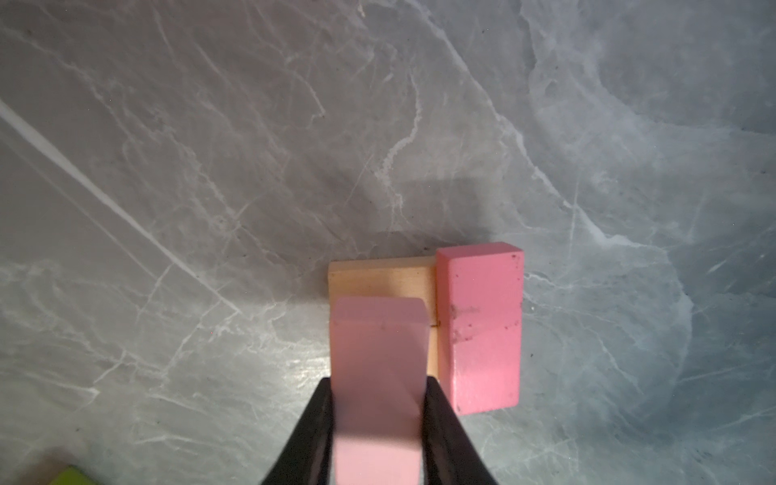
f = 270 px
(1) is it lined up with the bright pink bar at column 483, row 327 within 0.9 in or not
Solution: nope
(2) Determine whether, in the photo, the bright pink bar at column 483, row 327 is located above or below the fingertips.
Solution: The bright pink bar at column 483, row 327 appears above the fingertips in the photo.
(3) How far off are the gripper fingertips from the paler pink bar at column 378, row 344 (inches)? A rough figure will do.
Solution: I'd put it at 1 in.
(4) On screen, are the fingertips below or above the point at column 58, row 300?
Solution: In the frame, the fingertips are below the point at column 58, row 300.
